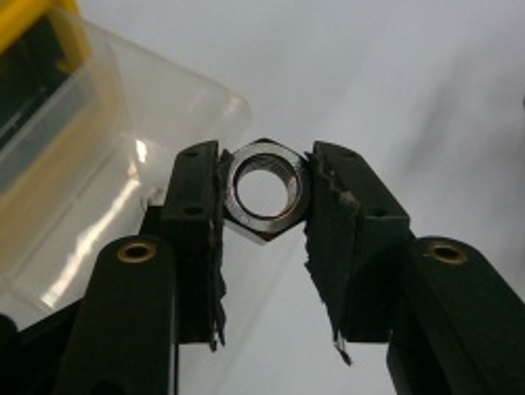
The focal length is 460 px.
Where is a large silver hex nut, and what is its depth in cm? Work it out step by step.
Pixel: (263, 156)
Edges: (267, 141), (267, 240)
Size in pixels = 240 - 141 = 99 px
Actual size ≈ 2.0 cm
Depth = focal length * actual size / size in pixels = 460 * 2.0 / 99 = 9.3 cm
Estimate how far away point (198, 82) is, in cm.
20.6
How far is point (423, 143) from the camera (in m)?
0.307
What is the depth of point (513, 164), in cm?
29.9
